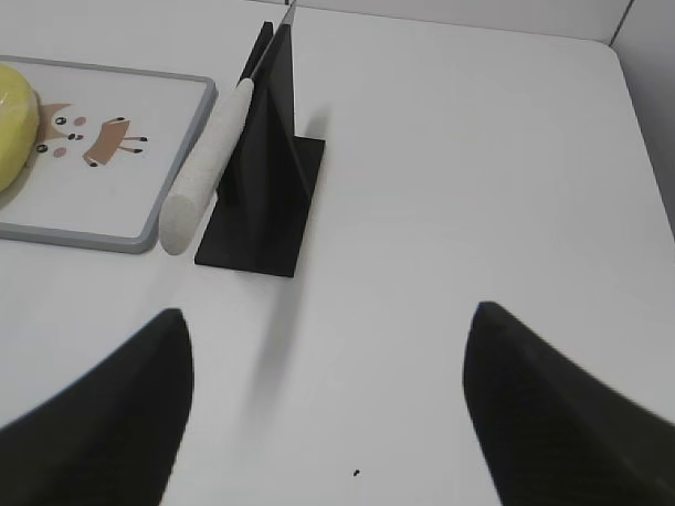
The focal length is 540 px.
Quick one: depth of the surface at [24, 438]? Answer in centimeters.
Approximately 7.3 centimeters.
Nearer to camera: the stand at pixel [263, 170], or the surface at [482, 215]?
The stand at pixel [263, 170].
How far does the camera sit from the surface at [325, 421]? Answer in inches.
Approximately 13.8 inches.
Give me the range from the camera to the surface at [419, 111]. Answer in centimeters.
Approximately 53.9 centimeters.
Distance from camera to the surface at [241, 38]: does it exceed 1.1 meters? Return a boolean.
False
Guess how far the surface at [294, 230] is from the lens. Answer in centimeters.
Approximately 43.9 centimeters.
